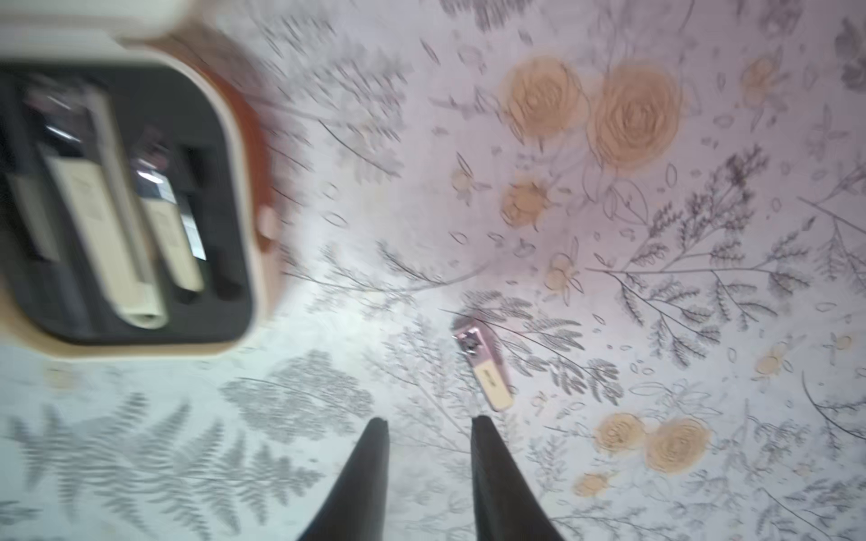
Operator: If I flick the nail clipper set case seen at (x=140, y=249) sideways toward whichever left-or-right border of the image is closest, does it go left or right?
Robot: Left.
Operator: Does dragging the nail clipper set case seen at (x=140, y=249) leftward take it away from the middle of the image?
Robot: Yes.
